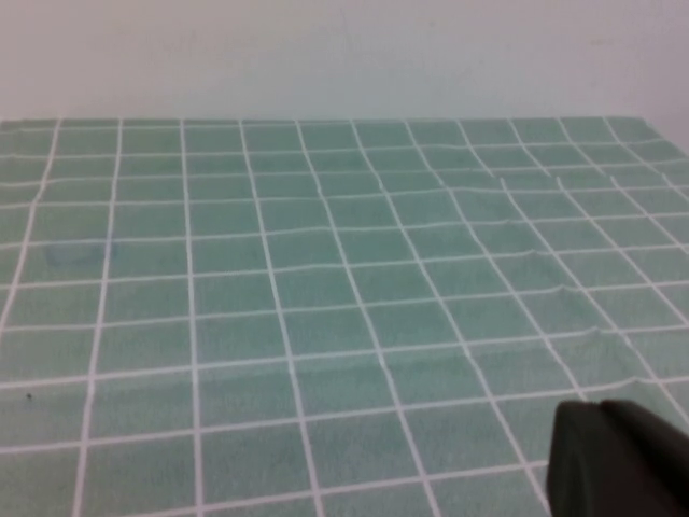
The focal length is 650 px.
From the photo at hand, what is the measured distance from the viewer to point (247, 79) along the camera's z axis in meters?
0.560

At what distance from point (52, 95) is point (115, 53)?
0.211 feet

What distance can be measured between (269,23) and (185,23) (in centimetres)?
6.7

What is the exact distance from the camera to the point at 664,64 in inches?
25.04

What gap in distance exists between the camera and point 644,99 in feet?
2.151

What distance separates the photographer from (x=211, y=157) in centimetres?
51.8

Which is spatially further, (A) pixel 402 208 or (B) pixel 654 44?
(B) pixel 654 44

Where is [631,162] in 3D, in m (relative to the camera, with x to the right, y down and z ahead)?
(0.261, -0.092, 0.580)

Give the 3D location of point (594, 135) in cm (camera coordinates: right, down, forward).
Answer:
(24.3, -12.3, 61.7)

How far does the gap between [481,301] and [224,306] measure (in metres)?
0.156

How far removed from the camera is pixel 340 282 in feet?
1.322

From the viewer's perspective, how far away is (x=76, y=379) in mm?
319

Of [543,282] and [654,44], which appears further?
[654,44]

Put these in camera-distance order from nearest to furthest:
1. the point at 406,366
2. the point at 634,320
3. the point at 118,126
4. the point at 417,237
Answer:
the point at 406,366, the point at 634,320, the point at 417,237, the point at 118,126

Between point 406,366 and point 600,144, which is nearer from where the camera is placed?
point 406,366

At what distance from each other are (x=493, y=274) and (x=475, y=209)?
3.21 inches

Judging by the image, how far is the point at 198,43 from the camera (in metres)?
0.536

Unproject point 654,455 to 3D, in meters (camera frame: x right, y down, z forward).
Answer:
(0.044, 0.027, 0.092)

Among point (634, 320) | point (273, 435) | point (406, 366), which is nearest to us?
point (273, 435)

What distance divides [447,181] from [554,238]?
0.325 ft

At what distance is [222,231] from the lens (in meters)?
0.436

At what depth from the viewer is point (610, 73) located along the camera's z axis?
631mm

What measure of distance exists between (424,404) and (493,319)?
87 mm
